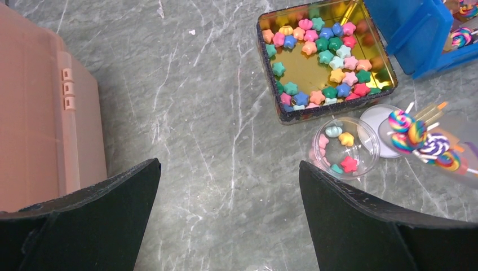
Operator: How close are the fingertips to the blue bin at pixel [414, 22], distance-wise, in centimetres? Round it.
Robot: Approx. 36 centimetres
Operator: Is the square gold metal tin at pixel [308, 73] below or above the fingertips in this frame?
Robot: Above
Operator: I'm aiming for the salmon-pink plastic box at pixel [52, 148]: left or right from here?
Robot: Left
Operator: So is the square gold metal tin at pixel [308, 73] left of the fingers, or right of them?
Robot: Right
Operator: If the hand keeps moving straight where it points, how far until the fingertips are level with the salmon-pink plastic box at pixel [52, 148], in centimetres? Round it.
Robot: Approx. 8 centimetres
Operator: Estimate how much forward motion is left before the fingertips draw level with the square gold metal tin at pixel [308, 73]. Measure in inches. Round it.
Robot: Approx. 10 inches
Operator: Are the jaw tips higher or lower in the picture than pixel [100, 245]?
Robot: Higher
